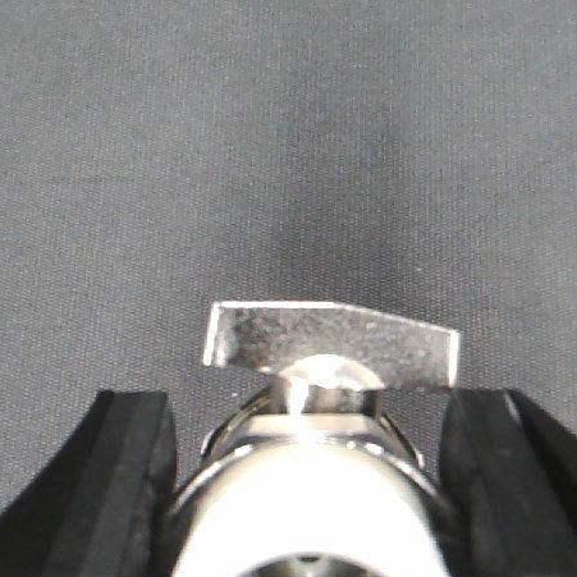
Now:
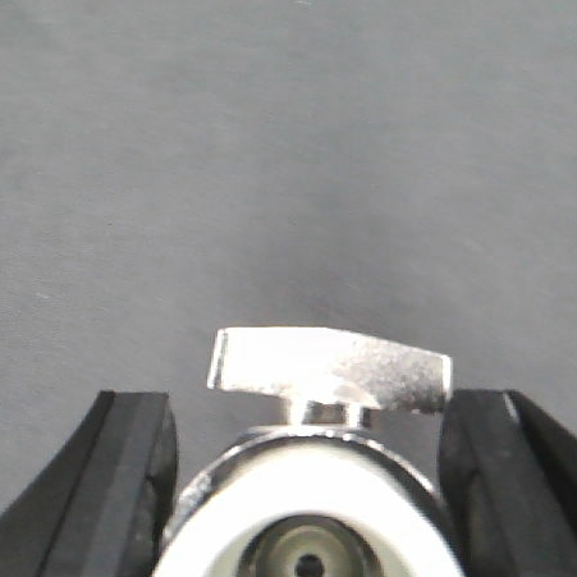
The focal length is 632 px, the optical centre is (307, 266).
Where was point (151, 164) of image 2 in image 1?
[116, 65]
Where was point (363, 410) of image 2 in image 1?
moved
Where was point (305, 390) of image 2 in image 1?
moved
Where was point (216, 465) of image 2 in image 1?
on the gripper
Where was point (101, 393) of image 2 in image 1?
on the gripper
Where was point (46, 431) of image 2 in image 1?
out of view
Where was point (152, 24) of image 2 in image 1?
out of view
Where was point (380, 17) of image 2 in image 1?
out of view
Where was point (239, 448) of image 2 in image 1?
on the gripper
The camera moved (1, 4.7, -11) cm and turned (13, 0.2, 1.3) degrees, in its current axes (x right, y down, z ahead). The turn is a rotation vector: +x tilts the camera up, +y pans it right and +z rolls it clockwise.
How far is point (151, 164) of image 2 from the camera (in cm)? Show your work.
In image 1: (116, 65)
Lens distortion: small
Corrected for the turn = (116, 65) rotated by (-13, -0.2, -1.3) degrees = (119, 219)
Shift in y = 219 - 164 = 55 px
Pixels from centre = 219 - 266 = -47 px
Depth = (focal length * move down - pixels from centre * move ahead) / shift = (632 * 4.7 - (-47) * (-11)) / 55 = (2970.4 - 517) / 55 = 2453.4 / 55 = 44.6 cm
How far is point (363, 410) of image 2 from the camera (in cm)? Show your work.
In image 1: it moved, so can't triangulate
Depth: about 12.3 cm
